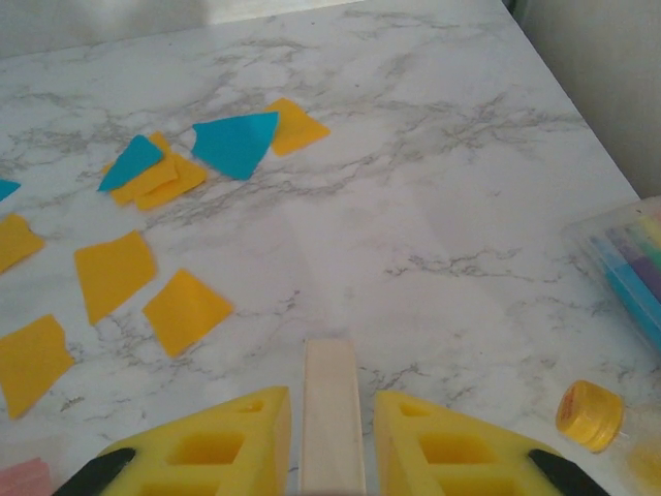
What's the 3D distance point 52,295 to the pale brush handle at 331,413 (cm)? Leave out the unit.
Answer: 28.7
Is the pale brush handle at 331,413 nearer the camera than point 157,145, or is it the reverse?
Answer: pale brush handle at 331,413
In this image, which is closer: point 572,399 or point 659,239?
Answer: point 572,399
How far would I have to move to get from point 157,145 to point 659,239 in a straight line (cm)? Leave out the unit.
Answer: 39.4
